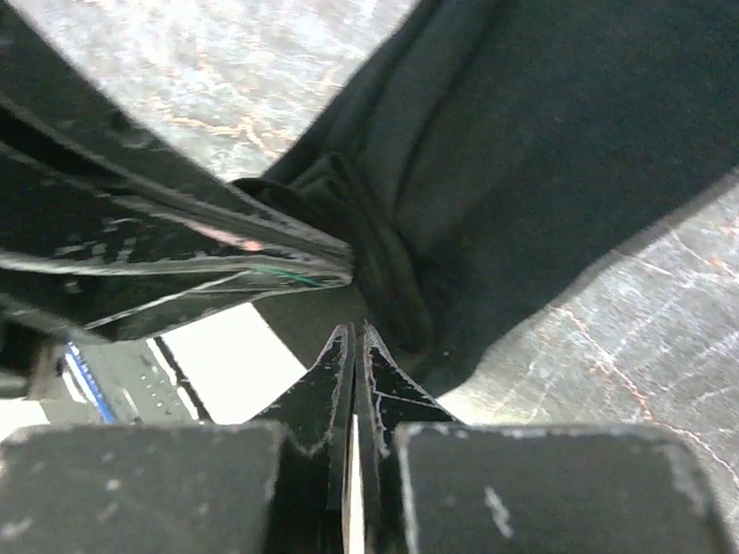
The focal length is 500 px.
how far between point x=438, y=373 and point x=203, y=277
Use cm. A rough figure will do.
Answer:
8
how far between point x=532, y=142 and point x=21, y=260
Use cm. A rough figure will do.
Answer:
13
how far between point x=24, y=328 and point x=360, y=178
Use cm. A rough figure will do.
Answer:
11
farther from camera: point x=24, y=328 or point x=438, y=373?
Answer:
point x=438, y=373
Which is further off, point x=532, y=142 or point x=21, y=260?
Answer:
point x=532, y=142
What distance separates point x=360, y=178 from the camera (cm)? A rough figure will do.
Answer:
17
